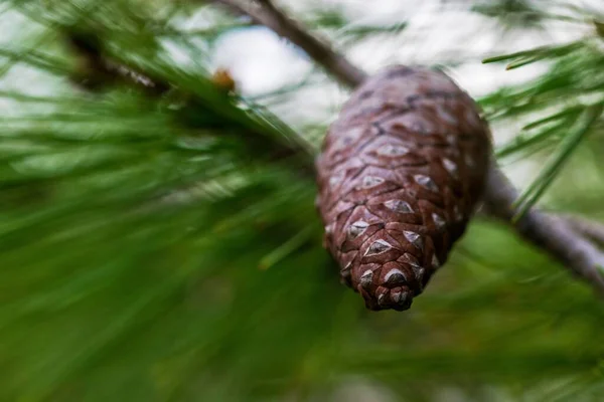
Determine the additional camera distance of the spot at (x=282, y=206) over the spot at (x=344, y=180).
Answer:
6.3 cm
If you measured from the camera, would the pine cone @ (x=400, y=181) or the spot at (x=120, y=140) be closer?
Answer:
The pine cone @ (x=400, y=181)
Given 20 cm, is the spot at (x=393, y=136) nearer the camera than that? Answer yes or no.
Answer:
No
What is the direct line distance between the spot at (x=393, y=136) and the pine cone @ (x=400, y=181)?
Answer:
2.2 cm
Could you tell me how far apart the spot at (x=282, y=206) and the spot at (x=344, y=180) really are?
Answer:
6.6 cm
